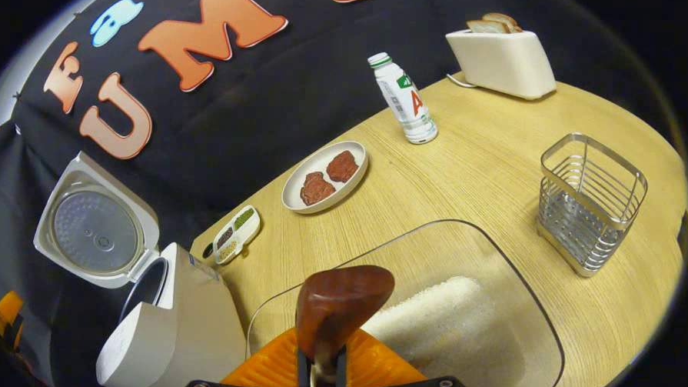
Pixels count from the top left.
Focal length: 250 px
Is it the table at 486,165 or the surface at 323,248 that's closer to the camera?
The table at 486,165.
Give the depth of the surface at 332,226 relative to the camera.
Approx. 424 mm.
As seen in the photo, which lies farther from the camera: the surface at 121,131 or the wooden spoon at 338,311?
The surface at 121,131.
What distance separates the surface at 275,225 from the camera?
Approx. 533 mm.
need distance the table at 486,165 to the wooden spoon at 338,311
Approx. 356 mm.
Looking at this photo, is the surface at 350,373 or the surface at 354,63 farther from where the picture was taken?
The surface at 354,63.
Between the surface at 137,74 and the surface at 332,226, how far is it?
Approx. 778 mm.
